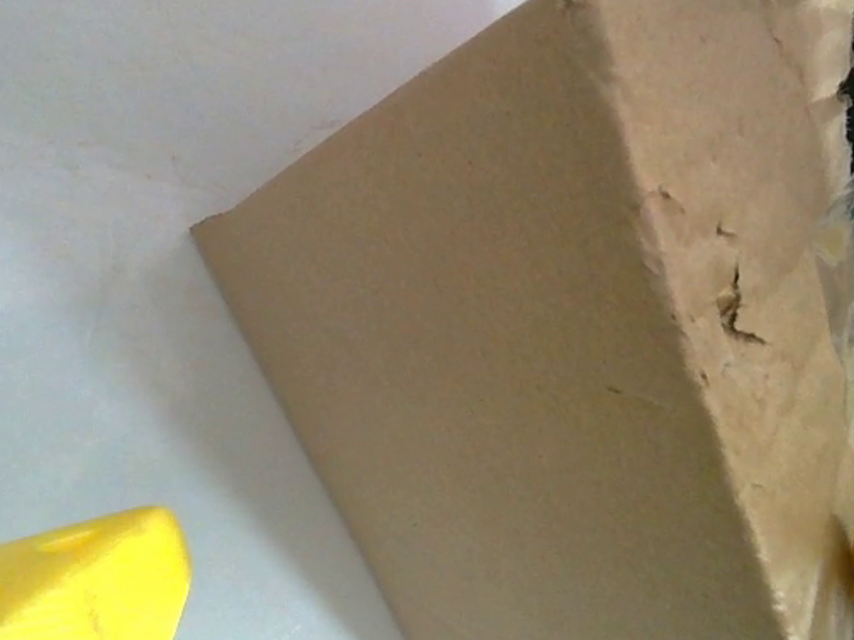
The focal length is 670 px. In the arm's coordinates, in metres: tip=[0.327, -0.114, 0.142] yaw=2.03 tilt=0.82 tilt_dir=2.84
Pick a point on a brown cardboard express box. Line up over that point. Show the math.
Brown cardboard express box: pixel (536, 198)
Going straight down, the gripper lands at: (263, 452)
Error right in the image ≈ -0.008 m (as if seen from straight overhead; perspective puts the point's pixel right of the landing spot)
Error up in the image ≈ 0.044 m
Image right, in the arm's axes = (cos(yaw), sin(yaw)) = (cos(2.03), sin(2.03)) = (-0.443, 0.896)
Image up, in the arm's axes = (-sin(yaw), cos(yaw)) = (-0.896, -0.443)
Move = error right · image right + error up · image up = -0.008 · (-0.443, 0.896) + 0.044 · (-0.896, -0.443) = (-0.036, -0.027) m
New position = tip + move = (0.327, -0.114) + (-0.036, -0.027) = (0.291, -0.141) m
Distance to move = √((-0.036)² + (-0.027)²) = 0.045 m
Lined up to begin with (within 0.02 m)? 0.045 ≥ 0.02, so no
